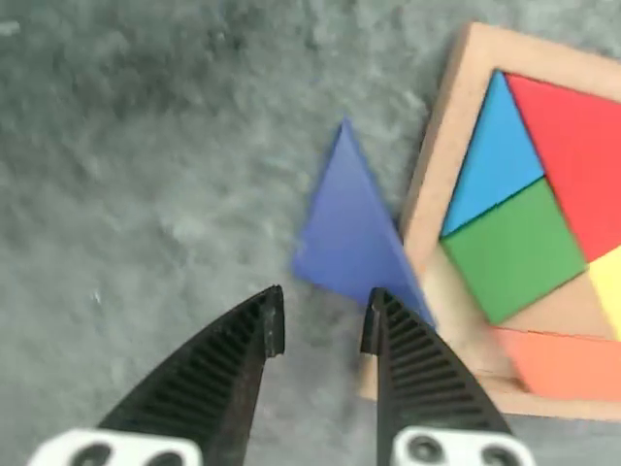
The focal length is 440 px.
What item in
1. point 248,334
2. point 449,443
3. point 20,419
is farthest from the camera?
point 20,419

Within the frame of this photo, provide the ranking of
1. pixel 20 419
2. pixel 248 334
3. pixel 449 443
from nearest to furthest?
pixel 449 443 < pixel 248 334 < pixel 20 419

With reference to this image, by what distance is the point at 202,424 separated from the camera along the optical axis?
0.263 feet

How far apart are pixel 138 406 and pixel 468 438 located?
59mm

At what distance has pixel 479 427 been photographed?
0.262 feet

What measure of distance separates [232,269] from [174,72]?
61 millimetres

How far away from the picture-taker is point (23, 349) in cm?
14.3

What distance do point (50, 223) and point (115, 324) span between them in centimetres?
3.8

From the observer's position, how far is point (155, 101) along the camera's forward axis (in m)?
0.122

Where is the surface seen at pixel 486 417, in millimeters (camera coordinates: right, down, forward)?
(33, 35, 82)

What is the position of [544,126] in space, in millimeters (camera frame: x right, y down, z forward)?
(68, -29, 126)

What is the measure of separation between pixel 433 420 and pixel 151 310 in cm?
9.6

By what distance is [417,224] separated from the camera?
0.437 ft

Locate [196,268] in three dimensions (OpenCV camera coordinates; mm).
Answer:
(-35, 13, 140)

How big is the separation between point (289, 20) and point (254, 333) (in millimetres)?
82

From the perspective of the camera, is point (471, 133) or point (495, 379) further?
point (495, 379)

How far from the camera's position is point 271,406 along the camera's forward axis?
0.531ft

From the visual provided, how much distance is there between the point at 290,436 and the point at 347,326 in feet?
0.167

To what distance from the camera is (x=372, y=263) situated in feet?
0.451

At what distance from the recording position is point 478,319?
157 mm

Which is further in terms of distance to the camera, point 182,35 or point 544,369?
point 544,369

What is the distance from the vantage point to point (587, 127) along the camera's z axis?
0.127 metres

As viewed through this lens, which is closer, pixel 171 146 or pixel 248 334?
pixel 248 334
